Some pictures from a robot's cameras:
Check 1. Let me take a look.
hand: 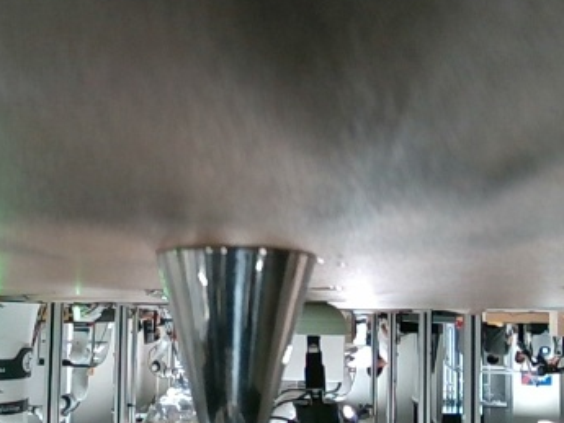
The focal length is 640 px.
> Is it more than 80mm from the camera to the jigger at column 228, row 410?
Yes.
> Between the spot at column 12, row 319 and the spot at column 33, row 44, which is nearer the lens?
spot at column 33, row 44
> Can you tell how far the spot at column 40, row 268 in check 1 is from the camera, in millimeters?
275
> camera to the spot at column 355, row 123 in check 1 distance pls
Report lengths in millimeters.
65
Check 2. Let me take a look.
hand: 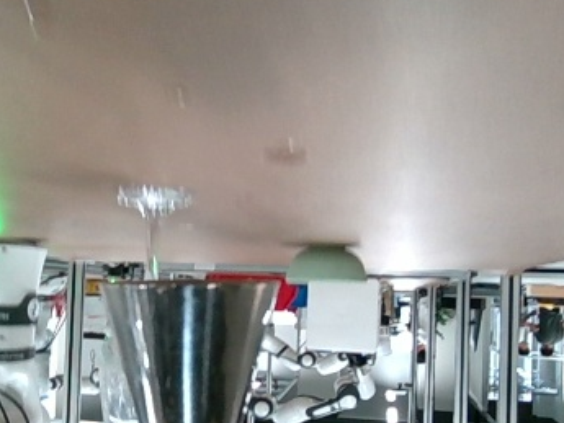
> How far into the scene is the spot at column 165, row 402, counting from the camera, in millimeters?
127
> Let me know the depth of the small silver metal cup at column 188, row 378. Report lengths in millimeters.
125
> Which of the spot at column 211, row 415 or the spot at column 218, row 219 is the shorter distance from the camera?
spot at column 211, row 415
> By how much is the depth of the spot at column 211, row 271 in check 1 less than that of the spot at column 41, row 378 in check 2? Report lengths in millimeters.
982
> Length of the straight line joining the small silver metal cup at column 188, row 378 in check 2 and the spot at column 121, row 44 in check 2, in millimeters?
123
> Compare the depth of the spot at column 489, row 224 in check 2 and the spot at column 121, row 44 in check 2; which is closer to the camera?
spot at column 121, row 44 in check 2
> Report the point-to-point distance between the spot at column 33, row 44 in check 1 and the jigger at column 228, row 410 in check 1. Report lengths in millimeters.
118
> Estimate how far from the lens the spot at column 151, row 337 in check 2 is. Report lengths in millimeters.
126
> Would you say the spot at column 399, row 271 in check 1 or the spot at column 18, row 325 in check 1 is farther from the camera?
spot at column 18, row 325 in check 1
